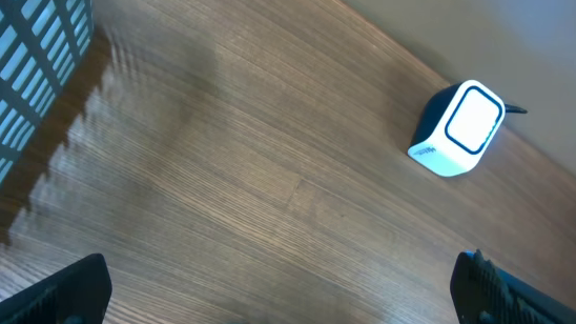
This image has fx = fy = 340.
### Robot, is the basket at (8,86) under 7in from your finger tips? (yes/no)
no

